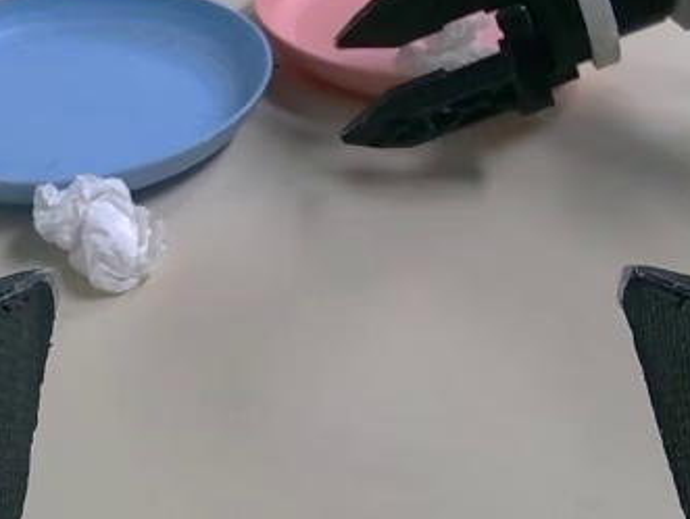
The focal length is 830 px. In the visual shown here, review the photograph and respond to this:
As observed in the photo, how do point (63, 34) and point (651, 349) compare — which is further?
point (63, 34)

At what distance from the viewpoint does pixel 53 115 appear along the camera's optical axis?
1.249 feet

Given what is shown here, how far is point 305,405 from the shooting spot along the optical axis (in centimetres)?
26.1

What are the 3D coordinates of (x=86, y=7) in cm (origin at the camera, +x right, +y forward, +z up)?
(-14.8, 45.5, 14.6)

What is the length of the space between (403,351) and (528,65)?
0.135 metres

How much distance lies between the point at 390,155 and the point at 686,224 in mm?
124

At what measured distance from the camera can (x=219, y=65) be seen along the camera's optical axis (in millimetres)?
410

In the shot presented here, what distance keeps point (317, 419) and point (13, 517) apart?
0.175 m

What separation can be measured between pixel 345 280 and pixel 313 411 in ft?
0.207

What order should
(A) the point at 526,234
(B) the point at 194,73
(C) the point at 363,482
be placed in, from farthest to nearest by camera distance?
1. (B) the point at 194,73
2. (A) the point at 526,234
3. (C) the point at 363,482

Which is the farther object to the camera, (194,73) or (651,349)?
(194,73)

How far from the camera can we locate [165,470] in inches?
9.48

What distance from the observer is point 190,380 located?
26.7cm

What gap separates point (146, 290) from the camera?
0.300m

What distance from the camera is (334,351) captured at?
0.280 m

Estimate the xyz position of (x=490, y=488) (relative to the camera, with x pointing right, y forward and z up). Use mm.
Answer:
(41, 240, -65)

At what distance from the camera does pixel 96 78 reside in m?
0.409

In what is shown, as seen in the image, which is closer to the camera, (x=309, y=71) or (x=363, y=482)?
(x=363, y=482)

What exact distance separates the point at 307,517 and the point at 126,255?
0.119 metres

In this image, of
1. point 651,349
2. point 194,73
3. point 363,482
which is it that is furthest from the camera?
point 194,73

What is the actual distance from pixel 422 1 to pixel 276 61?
0.089 m

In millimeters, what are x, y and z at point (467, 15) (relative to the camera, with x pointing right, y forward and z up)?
(58, 388, 115)

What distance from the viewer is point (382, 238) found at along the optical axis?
326 millimetres
